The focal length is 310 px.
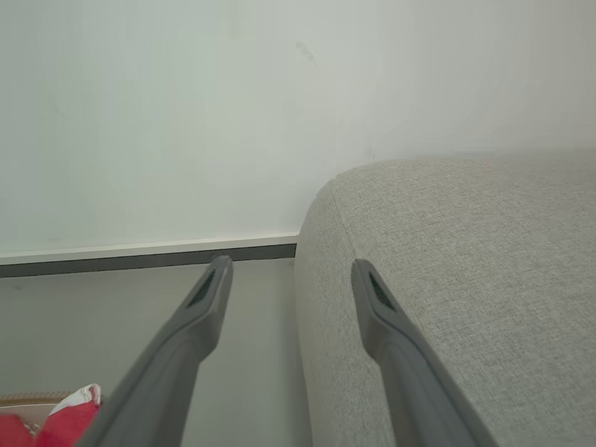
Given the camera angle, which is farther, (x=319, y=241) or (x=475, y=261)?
(x=319, y=241)

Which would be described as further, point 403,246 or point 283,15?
point 283,15

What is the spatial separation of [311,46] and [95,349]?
2.099 feet

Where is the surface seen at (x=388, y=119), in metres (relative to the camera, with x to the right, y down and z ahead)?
(0.165, -0.189, 0.570)

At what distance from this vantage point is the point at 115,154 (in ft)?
1.820

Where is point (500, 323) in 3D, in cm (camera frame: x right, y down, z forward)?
(11.3, 5.6, 16.4)

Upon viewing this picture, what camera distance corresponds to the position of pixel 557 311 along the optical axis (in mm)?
162

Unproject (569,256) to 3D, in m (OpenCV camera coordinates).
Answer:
(0.175, 0.021, 0.191)

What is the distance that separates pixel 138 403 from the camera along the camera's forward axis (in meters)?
0.057

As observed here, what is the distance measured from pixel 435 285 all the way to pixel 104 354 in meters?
0.578

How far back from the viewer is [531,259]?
0.194 m

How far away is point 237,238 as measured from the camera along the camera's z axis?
0.685 metres

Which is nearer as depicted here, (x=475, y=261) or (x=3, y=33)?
(x=475, y=261)

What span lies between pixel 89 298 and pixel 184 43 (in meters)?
0.534

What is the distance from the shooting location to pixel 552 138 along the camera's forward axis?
2.025 ft

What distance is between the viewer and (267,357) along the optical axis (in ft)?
1.695

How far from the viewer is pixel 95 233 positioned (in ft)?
2.098

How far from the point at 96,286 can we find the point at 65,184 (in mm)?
230

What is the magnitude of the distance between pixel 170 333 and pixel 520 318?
182 mm

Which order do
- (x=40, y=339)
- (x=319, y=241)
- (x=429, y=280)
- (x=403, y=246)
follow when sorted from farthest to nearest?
(x=40, y=339) → (x=319, y=241) → (x=403, y=246) → (x=429, y=280)

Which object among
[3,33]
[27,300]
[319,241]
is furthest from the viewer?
[27,300]

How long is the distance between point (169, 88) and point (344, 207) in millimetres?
383

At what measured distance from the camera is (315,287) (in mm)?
281
